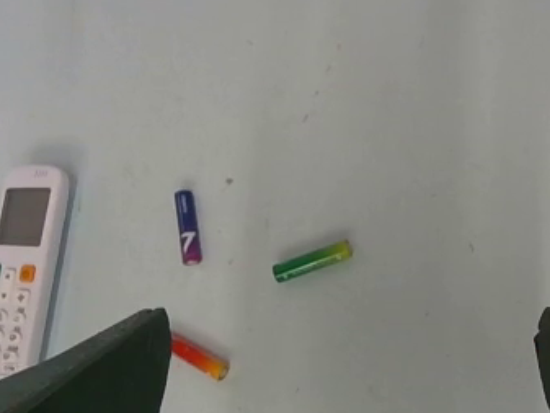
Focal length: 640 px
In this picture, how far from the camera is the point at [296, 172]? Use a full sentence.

As far as I can tell, the point at [296, 172] is 0.358 meters from the camera.

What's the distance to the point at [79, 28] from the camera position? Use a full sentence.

In camera coordinates, the point at [79, 28] has a depth of 0.456 meters.

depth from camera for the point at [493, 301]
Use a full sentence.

The point at [493, 301] has a depth from the camera of 0.295 meters.

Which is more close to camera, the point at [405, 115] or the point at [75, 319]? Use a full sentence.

Measured from the camera, the closer of the point at [405, 115] and the point at [75, 319] is the point at [405, 115].

